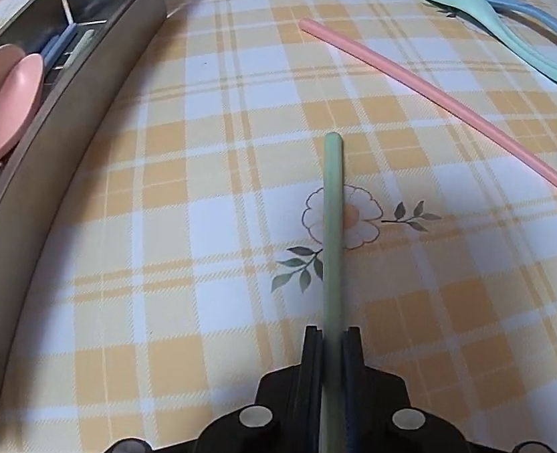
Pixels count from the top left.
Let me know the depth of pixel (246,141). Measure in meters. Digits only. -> 0.182
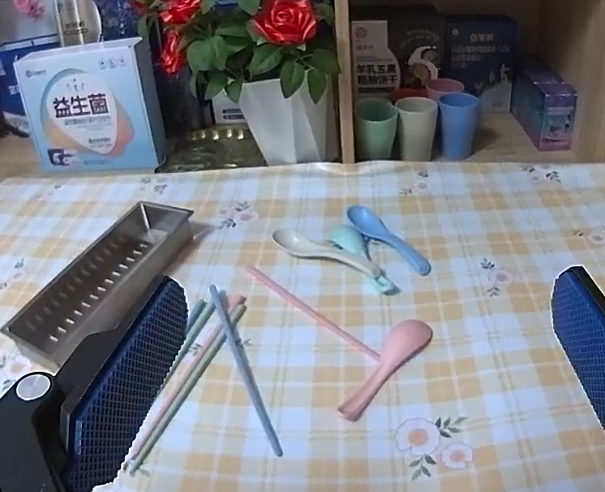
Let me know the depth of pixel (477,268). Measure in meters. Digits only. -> 0.573
